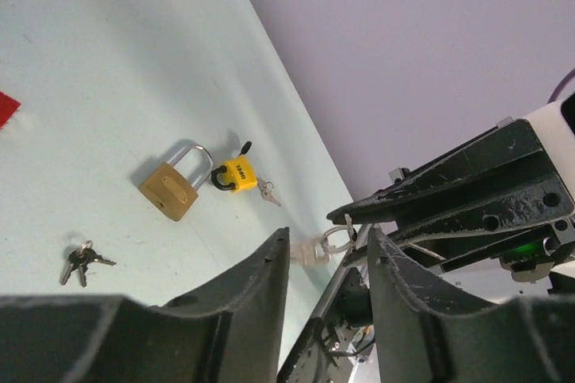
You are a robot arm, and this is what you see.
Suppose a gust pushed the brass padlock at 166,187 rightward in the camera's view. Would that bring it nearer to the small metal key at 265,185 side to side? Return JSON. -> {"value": "yes"}
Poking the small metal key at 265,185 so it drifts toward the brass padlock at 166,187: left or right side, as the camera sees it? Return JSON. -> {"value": "right"}
